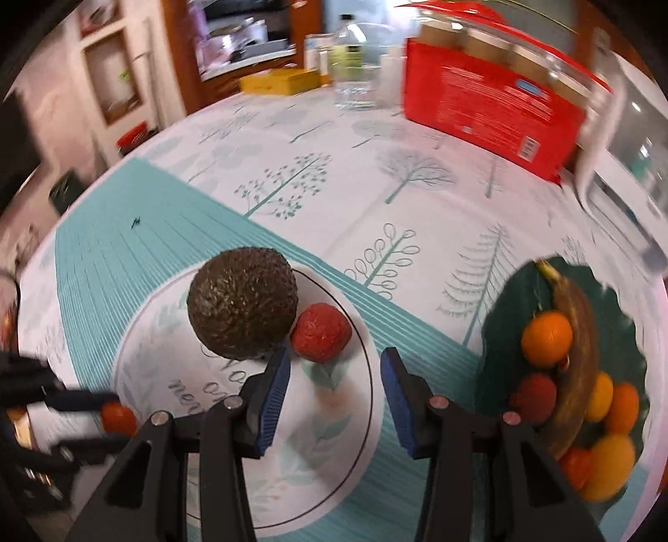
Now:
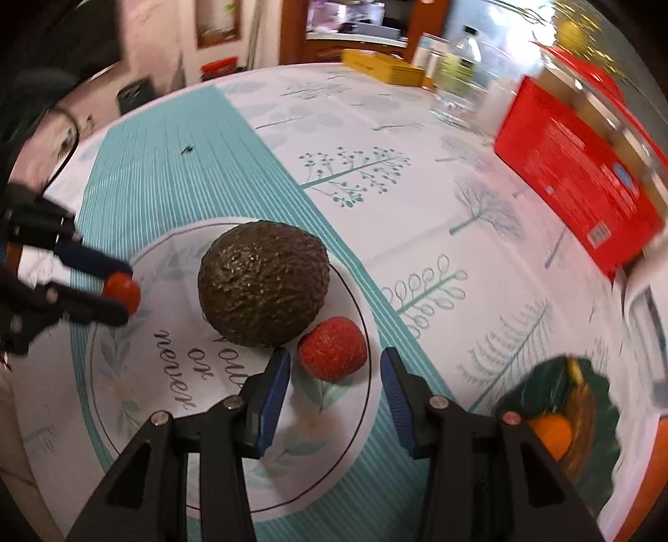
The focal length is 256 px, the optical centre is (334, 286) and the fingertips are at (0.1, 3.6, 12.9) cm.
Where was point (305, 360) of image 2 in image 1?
[300, 349]
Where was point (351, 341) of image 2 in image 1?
[331, 318]
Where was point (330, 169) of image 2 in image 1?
[264, 191]
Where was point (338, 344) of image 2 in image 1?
[321, 324]
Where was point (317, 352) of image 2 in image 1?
[307, 338]
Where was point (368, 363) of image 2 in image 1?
[355, 332]
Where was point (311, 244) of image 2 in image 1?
[269, 255]
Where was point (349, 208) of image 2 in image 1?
[292, 217]
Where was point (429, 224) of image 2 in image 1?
[365, 203]
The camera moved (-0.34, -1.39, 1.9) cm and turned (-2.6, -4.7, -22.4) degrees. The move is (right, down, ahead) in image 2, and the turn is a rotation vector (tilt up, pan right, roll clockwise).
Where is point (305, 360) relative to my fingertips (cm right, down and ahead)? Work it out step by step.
In image 1: (300, 349)
Lens distortion: small
Corrected for the turn = (300, 349) rotated by (2.6, 4.7, 22.4) degrees = (302, 323)
Parallax in y = 323 − 360 = -37 px
Pixels from centre = 323 − 286 = 37 px
Depth = (focal length × move down − pixels from centre × move ahead) ÷ parallax = (256 × (-1.39) − 37 × 1.9) ÷ (-37) = (-355.84 − 70.3) ÷ (-37) = -426.14 ÷ (-37) = 11.5 cm
Right of the camera = (x − centre x) × depth ÷ focal length = (305 − 334) × 11.5 ÷ 256 = -1.3 cm
Down from the camera = (y − centre y) × depth ÷ focal length = (360 − 286) × 11.5 ÷ 256 = 3.3 cm
Offset = (right, down, depth) − fingertips = (-1.3, 3.3, 11.5) − (0.1, 3.6, 12.9) = (-1.4, -0.3, -1.4) cm
Would the fingertips close on that exact spot? yes
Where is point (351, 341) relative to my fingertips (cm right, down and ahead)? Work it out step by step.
In image 1: (331, 318)
Lens distortion: small
Corrected for the turn = (331, 318) rotated by (2.6, 4.7, 22.4) degrees = (342, 307)
Parallax in y = 307 − 341 = -34 px
Pixels from centre = 307 − 286 = 21 px
Depth = (focal length × move down − pixels from centre × move ahead) ÷ parallax = (256 × (-1.39) − 21 × 1.9) ÷ (-34) = (-355.84 − 39.9) ÷ (-34) = -395.74 ÷ (-34) = 11.6 cm
Right of the camera = (x − centre x) × depth ÷ focal length = (351 − 334) × 11.6 ÷ 256 = 0.8 cm
Down from the camera = (y − centre y) × depth ÷ focal length = (341 − 286) × 11.6 ÷ 256 = 2.5 cm
Offset = (right, down, depth) − fingertips = (0.8, 2.5, 11.6) − (0.1, 3.6, 12.9) = (0.7, -1.1, -1.3) cm
Would the fingertips close on that exact spot? maybe
